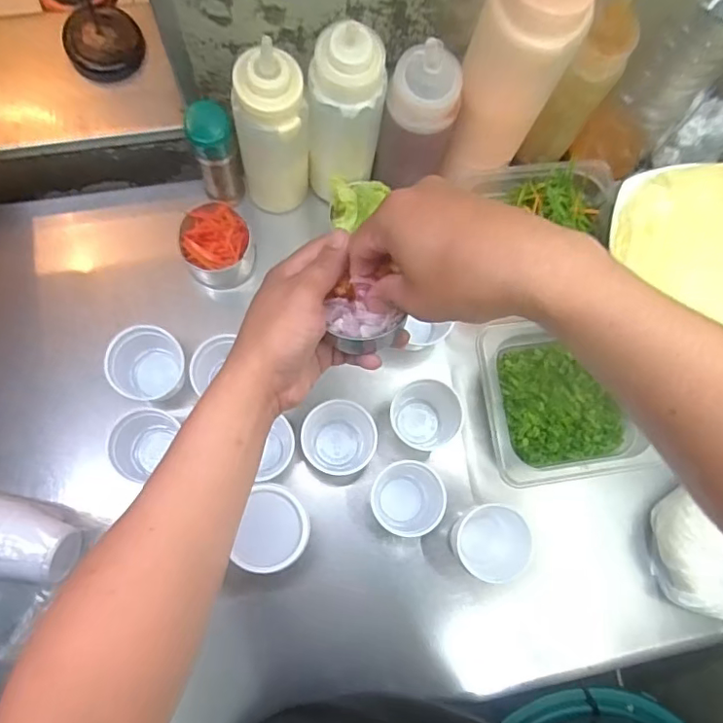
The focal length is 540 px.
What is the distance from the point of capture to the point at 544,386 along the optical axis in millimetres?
554

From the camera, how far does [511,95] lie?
504mm

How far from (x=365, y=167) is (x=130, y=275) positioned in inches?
10.32

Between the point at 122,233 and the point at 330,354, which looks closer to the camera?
the point at 330,354

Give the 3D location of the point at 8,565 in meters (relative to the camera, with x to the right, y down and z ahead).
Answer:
(-0.299, 0.174, 0.431)

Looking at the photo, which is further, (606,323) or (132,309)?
(132,309)

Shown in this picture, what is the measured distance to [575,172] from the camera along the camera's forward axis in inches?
22.74

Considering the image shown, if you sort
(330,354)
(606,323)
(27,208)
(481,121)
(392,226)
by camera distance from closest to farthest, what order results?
(606,323) → (392,226) → (330,354) → (481,121) → (27,208)

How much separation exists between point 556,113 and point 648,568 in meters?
0.460

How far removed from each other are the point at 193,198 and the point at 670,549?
2.020 ft

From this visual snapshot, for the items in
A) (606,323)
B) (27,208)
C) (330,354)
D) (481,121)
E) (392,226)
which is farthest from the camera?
(27,208)

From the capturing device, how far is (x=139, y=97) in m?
0.557

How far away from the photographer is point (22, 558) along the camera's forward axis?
17.05 inches

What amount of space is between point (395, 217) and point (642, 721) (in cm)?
82.1

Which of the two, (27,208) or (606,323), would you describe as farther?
(27,208)

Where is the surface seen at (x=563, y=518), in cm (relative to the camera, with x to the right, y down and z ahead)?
(34.5, 27.4, 89.7)

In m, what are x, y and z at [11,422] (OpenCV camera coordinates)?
(-0.353, 0.066, 0.538)

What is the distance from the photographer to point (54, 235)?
0.579 meters

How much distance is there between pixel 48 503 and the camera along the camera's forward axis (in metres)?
0.501

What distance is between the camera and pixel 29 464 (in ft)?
1.714

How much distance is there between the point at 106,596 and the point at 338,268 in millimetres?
242

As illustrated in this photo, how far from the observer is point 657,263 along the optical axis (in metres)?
0.506

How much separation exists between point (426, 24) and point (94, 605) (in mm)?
518
